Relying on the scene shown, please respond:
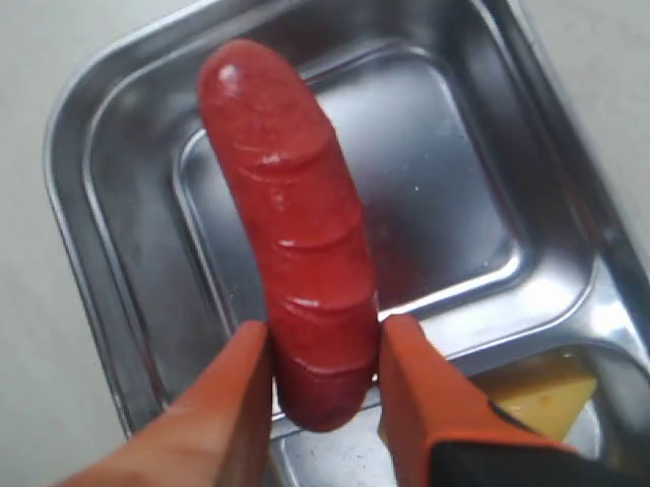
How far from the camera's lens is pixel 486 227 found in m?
0.19

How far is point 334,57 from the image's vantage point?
20.1cm

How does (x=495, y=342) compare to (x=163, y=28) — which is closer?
(x=163, y=28)

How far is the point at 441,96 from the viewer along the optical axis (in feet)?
0.65

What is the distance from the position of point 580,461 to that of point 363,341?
5.0 cm

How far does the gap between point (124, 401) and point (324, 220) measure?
85 mm

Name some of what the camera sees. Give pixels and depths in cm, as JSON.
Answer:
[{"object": "sausage", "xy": [296, 275], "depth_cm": 10.3}]

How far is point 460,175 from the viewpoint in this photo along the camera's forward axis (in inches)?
7.68

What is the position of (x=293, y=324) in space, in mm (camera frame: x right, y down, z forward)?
(-6, 21, 105)

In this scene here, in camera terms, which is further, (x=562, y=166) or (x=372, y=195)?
(x=372, y=195)

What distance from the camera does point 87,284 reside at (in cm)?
15.0

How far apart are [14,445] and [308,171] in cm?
22.3

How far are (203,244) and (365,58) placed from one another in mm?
103

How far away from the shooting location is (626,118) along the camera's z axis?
0.19m

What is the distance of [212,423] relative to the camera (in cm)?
7.6

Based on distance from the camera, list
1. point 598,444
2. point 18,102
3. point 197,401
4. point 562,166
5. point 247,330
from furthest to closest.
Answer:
point 18,102, point 598,444, point 562,166, point 247,330, point 197,401

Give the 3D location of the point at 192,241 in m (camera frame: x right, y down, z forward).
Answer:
(-0.056, 0.008, 0.214)

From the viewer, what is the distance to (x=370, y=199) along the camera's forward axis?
0.20 meters
